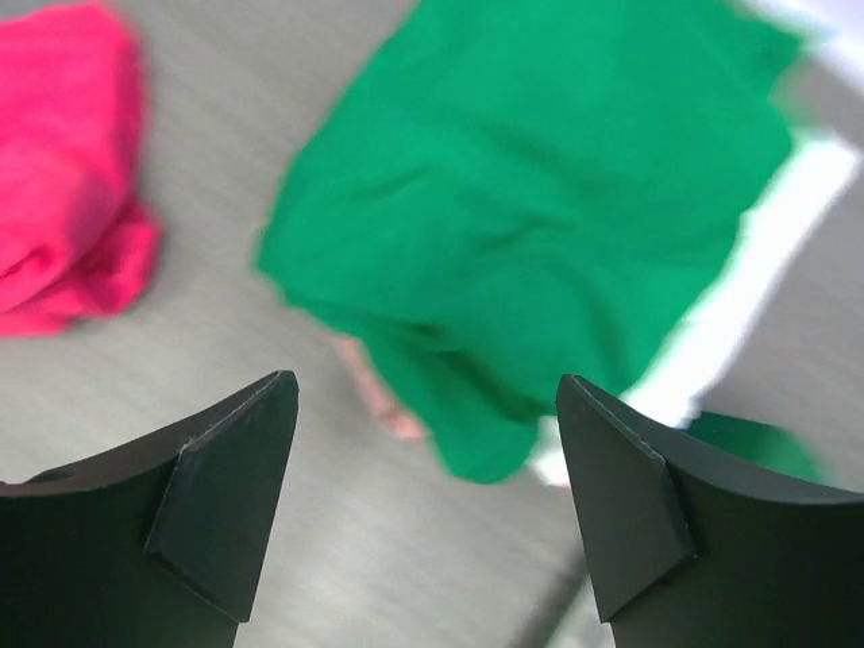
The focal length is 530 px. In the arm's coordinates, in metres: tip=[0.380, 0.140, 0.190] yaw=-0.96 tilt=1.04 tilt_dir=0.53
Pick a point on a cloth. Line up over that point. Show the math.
Cloth: at (510, 209)
Going straight down, the gripper lands at: (396, 396)
Error right in the image ≈ 0.051 m
Error up in the image ≈ 0.087 m
Image right, in the arm's axes = (cos(yaw), sin(yaw)) = (cos(-0.96), sin(-0.96)) = (0.574, -0.819)
Image up, in the arm's axes = (-sin(yaw), cos(yaw)) = (0.819, 0.574)
Move = error right × image right + error up × image up = 0.051 × (0.574, -0.819) + 0.087 × (0.819, 0.574) = (0.101, 0.008) m
Goal = tip + move = (0.380, 0.140) + (0.101, 0.008) = (0.481, 0.148) m
Length of the move = √(0.101² + 0.008²) = 0.101 m
Lined up already (within 0.02 m)? 0.101 ≥ 0.02, so no
